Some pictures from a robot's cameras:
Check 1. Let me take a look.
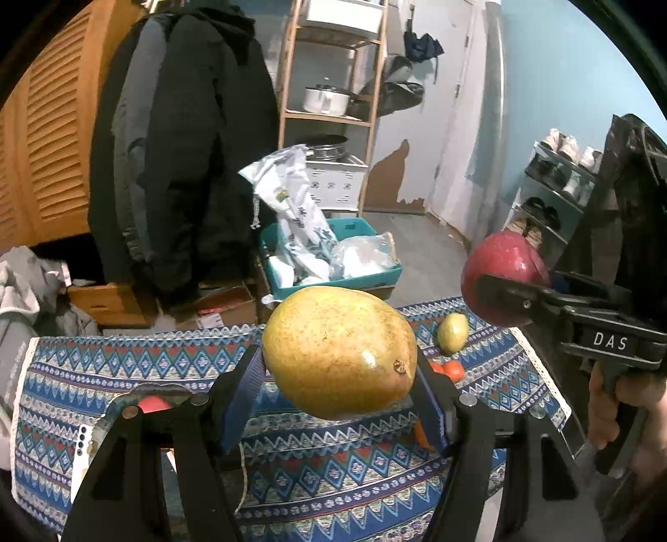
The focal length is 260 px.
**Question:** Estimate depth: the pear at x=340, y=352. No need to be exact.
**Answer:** about 8cm

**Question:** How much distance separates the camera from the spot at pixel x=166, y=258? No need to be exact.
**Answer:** about 49cm

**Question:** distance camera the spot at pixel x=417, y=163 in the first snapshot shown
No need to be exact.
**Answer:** about 166cm

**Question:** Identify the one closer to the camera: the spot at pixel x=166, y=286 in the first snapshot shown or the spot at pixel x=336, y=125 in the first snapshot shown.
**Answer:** the spot at pixel x=166, y=286 in the first snapshot shown

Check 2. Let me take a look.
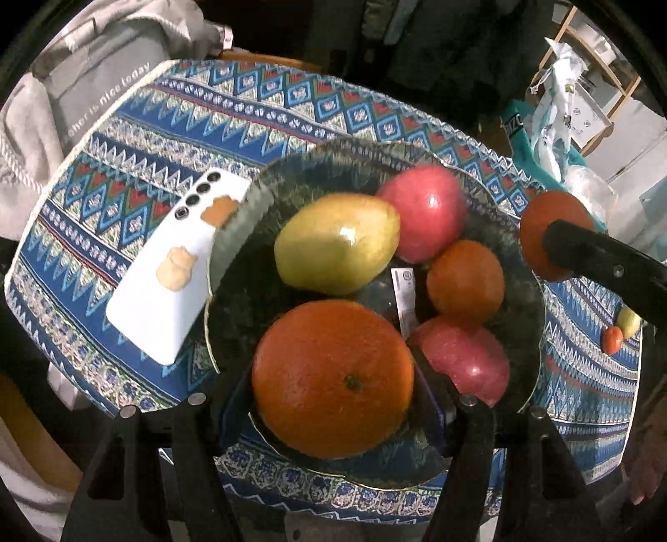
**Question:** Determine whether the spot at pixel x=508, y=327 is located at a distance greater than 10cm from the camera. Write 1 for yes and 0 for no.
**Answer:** 1

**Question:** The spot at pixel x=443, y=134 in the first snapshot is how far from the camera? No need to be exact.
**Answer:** about 153cm

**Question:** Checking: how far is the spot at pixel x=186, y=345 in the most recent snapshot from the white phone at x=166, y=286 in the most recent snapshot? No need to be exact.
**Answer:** about 4cm

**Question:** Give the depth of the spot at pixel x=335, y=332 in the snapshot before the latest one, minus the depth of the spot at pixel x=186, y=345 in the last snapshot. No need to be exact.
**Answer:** -7cm

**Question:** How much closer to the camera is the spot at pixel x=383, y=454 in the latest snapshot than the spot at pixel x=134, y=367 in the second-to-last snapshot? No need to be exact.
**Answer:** 17cm

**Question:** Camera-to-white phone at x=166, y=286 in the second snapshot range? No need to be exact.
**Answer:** about 16cm

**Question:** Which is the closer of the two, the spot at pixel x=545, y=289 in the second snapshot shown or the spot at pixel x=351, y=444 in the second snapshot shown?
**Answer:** the spot at pixel x=351, y=444 in the second snapshot shown

